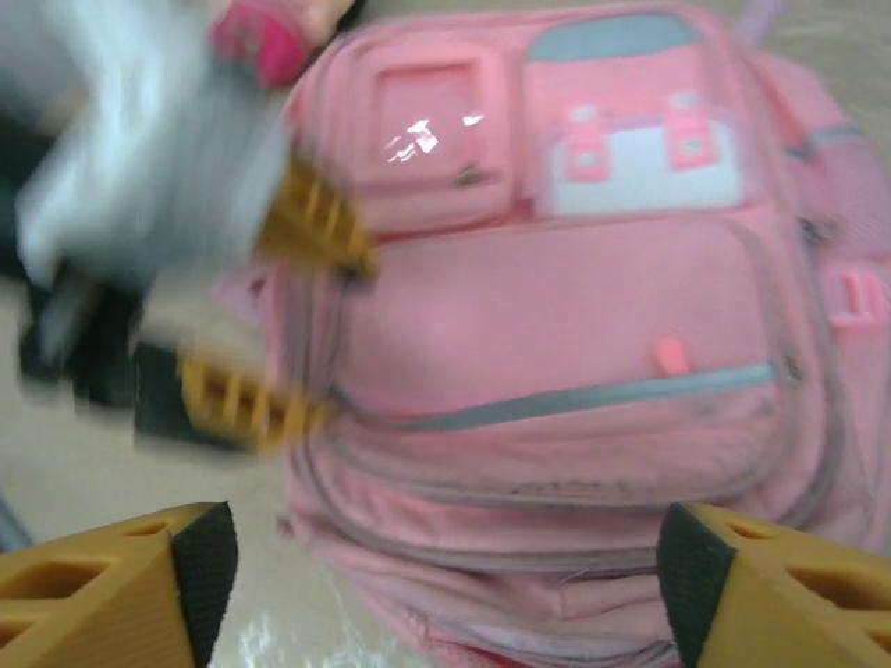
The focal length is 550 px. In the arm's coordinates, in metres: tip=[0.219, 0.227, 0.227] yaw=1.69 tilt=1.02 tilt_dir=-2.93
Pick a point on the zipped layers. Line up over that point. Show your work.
Zipped layers: at (557, 459)
Where the gripper would land: (510, 614)
Offset right in the image ≈ 0.026 m
Offset up in the image ≈ 0.063 m
Image right, in the arm's axes = (cos(yaw), sin(yaw)) = (cos(1.69), sin(1.69)) = (-0.119, 0.993)
Image up, in the arm's axes = (-sin(yaw), cos(yaw)) = (-0.993, -0.119)
Move = offset right · image right + offset up · image up = 0.026 · (-0.119, 0.993) + 0.063 · (-0.993, -0.119) = (-0.066, 0.018) m
Goal = tip + move = (0.219, 0.227) + (-0.066, 0.018) = (0.153, 0.245) m
Length of the move = √((-0.066)² + 0.018²) = 0.068 m
Lined up to begin with (within 0.02 m)? 0.068 ≥ 0.02, so no
